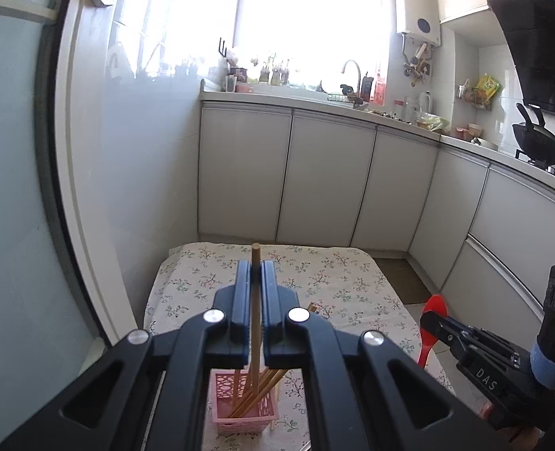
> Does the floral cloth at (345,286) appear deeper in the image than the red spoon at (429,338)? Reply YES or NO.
YES
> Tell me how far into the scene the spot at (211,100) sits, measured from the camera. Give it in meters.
0.902 m
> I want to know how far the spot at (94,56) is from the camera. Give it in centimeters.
14.1 cm
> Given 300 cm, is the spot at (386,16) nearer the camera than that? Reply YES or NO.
YES
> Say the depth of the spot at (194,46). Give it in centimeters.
67.6 cm
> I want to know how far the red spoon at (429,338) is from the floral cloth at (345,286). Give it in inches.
18.0 in
